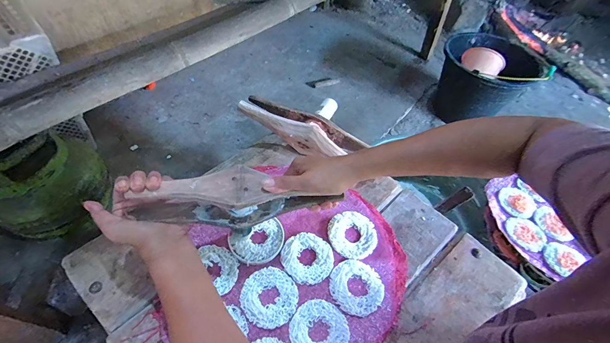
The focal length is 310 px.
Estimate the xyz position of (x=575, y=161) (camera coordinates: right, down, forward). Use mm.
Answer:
(259, -9, 295)

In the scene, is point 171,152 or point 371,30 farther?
point 371,30

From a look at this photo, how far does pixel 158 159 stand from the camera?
100.4 cm

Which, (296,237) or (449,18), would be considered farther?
(449,18)

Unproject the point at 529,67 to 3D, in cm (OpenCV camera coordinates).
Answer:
(79.1, -36.8, 108.6)

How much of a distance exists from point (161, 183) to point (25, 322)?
1.516 ft

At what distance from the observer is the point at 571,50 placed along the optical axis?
1569 mm

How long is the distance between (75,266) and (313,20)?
4.930 ft

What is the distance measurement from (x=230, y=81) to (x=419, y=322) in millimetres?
1108

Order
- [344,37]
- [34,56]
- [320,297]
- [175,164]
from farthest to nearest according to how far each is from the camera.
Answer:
1. [344,37]
2. [175,164]
3. [34,56]
4. [320,297]

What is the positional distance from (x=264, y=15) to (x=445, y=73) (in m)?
0.66

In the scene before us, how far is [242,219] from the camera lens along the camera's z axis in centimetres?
40.9

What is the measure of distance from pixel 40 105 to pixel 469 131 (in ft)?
2.47

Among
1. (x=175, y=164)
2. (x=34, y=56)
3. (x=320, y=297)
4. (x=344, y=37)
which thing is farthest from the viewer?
(x=344, y=37)

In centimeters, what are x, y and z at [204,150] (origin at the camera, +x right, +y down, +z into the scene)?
(-33.6, -6.9, 103.1)

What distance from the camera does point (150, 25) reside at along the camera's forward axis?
1109 millimetres

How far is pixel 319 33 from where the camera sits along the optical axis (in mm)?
1522

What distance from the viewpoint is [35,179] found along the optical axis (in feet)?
2.21

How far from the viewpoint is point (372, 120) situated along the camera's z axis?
1200 millimetres

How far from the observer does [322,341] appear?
0.42m

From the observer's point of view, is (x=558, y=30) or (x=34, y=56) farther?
(x=558, y=30)

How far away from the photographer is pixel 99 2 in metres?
0.97

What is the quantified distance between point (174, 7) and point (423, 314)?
1.26m
